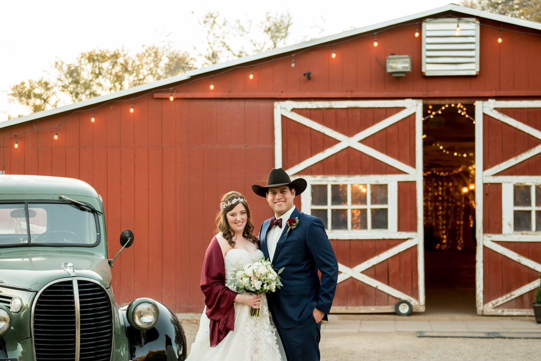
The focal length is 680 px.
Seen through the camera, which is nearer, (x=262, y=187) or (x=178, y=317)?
(x=262, y=187)

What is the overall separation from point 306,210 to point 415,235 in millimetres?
1737

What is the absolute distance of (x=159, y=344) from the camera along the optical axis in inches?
192

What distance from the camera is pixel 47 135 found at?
1089cm

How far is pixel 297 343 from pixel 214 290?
0.65 metres

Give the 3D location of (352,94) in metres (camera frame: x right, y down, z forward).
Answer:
(1.28, -1.34, 10.64)

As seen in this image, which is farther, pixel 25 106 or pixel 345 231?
pixel 25 106

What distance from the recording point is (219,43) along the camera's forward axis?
32.1m

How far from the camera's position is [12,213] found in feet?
18.6

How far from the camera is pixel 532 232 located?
10286mm

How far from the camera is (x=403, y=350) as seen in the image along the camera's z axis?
810 centimetres

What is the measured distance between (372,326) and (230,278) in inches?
222

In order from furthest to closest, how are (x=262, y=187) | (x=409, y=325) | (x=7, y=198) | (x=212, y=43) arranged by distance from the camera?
1. (x=212, y=43)
2. (x=409, y=325)
3. (x=7, y=198)
4. (x=262, y=187)

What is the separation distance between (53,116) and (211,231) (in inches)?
122

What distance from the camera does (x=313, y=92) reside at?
10699mm

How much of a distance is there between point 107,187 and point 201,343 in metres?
6.63

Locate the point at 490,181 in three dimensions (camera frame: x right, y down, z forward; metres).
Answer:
(3.42, 0.02, 10.43)

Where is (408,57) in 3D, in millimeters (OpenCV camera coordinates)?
(2091, -1866, 10328)

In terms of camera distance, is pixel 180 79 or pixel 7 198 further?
pixel 180 79

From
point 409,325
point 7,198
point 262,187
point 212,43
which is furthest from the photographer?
point 212,43

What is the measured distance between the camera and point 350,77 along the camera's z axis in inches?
421

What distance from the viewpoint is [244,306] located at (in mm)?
4436

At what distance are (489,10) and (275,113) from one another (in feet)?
58.7
